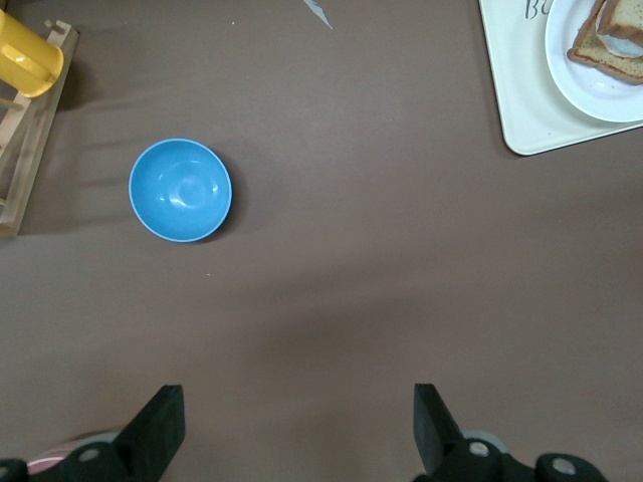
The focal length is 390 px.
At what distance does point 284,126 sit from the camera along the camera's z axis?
551mm

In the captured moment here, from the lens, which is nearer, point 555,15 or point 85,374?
point 555,15

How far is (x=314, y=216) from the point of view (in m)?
0.570

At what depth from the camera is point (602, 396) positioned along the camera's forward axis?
0.609 m

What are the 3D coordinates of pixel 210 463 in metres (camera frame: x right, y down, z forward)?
(-0.186, 0.356, 0.630)

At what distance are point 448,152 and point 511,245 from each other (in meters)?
0.168

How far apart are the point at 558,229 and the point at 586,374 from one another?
0.236 meters

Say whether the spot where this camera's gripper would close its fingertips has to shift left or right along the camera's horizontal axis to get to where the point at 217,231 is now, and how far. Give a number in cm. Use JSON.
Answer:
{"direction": "left", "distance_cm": 14.7}

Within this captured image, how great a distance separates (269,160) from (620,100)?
497 mm

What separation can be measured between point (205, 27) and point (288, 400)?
561mm

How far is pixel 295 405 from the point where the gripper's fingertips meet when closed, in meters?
0.490

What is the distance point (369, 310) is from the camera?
591mm

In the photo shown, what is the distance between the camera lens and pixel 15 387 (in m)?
0.608

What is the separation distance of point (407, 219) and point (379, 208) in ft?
0.146

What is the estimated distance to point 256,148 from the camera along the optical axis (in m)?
0.555

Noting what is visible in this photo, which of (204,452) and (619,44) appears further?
(204,452)

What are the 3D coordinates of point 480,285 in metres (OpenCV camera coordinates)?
(0.235, 0.061, 0.585)

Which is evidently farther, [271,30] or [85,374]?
[85,374]

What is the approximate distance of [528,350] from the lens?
59.8 cm

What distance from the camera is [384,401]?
2.013 ft

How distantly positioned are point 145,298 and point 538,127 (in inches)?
24.74

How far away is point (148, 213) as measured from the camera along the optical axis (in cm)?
54.7

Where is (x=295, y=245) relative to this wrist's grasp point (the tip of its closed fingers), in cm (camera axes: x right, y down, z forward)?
(-3.2, -6.2, 41.2)

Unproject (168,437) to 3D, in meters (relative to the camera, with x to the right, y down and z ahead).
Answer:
(-0.055, 0.067, 0.135)

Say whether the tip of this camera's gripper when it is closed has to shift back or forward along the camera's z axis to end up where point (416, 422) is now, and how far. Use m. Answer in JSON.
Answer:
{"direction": "back", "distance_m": 0.021}
